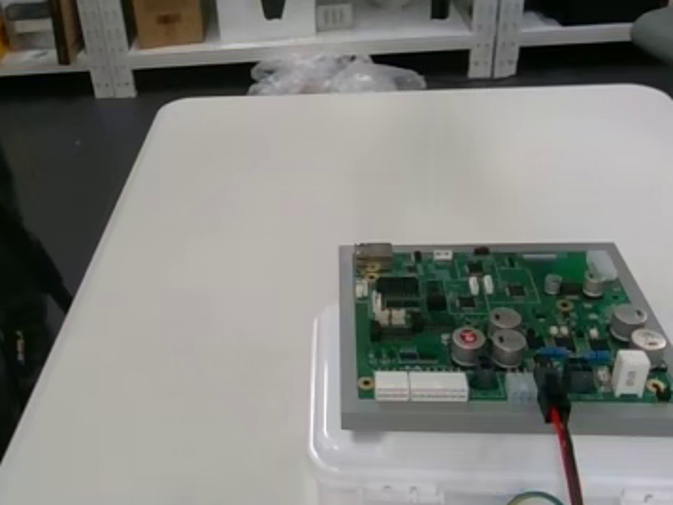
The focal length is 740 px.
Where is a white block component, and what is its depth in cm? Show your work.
Location: (628, 374)
Edge pixels: (631, 349), (631, 394)
Size in pixels = 394 - 349 = 45 px
Real size ≈ 2.6 cm
Depth = focal length × real size / size in pixels = 740 × 2.6 / 45 = 42.8 cm
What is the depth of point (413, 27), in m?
2.833
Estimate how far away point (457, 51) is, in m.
2.849
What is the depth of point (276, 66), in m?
2.782
